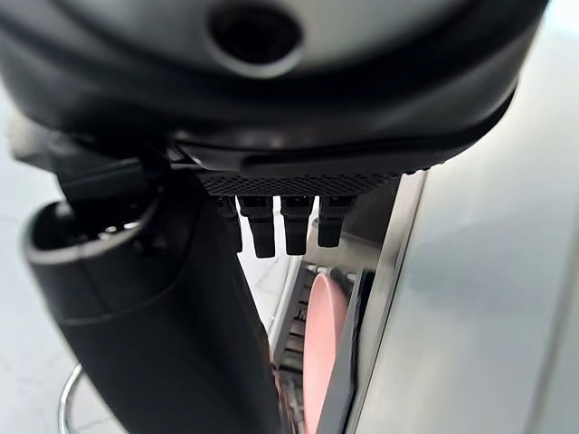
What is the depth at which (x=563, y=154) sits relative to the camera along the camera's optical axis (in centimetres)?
6.2

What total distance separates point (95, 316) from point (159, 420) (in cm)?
3.0

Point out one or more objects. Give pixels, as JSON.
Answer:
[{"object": "plate", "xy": [323, 347]}]

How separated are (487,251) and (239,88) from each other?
8.2cm

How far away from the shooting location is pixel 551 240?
0.200 ft

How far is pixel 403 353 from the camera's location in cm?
11.8

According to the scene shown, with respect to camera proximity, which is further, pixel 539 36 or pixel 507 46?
pixel 539 36

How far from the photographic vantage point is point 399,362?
0.120m

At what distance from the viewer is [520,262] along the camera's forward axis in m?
0.068

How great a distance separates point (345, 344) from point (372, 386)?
0.084 ft

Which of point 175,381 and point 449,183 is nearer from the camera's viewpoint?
point 175,381

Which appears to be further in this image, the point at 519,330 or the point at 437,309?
the point at 437,309

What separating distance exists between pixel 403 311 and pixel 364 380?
0.050 m

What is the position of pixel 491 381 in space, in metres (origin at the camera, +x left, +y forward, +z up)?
(-0.052, 0.069, -0.040)

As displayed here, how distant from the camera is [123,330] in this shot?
4.8cm

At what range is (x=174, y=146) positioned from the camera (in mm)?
55

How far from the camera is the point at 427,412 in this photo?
0.093 m

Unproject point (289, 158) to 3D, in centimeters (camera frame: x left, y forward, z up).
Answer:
(0.0, 6.1, 1.5)
